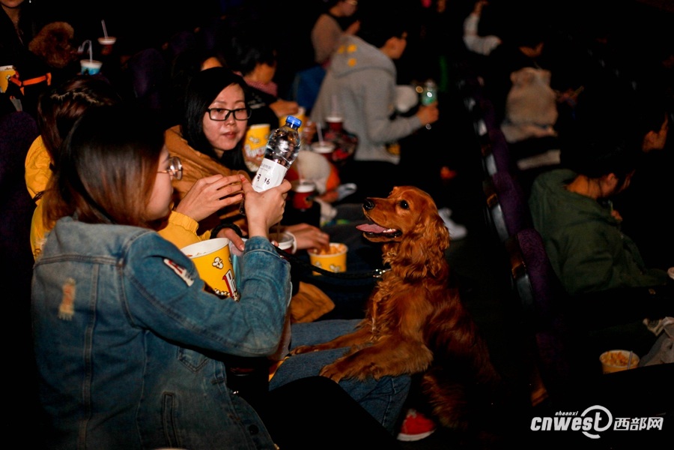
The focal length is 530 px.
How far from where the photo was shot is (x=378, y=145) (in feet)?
14.3

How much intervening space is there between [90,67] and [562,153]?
286 centimetres

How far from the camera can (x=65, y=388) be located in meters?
1.21

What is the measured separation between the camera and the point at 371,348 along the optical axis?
6.54 feet

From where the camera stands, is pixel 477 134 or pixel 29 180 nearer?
pixel 29 180

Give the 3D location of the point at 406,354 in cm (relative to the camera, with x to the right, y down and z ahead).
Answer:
(26, 49, 202)

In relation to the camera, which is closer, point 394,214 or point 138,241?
point 138,241

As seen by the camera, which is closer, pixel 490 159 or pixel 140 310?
pixel 140 310

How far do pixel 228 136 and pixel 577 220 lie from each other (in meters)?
1.66

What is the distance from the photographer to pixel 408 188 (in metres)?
2.27

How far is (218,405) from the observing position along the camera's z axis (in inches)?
53.8

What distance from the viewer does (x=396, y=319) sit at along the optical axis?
7.12ft

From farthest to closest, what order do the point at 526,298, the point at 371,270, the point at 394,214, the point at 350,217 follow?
the point at 350,217, the point at 371,270, the point at 394,214, the point at 526,298

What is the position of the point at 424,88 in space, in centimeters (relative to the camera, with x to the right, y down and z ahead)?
(85, -132, 510)

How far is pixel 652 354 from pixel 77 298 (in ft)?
7.17

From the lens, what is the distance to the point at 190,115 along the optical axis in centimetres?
234

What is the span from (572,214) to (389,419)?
1.35 metres

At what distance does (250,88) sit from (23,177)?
5.43ft

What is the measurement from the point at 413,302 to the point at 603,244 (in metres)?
0.97

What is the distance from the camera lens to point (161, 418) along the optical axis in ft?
4.20

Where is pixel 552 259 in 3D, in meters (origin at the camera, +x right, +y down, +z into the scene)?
(1.03, 0.16, 2.53)

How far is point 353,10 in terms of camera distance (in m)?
6.36

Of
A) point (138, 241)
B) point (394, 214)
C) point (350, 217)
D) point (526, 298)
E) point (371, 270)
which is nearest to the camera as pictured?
point (138, 241)
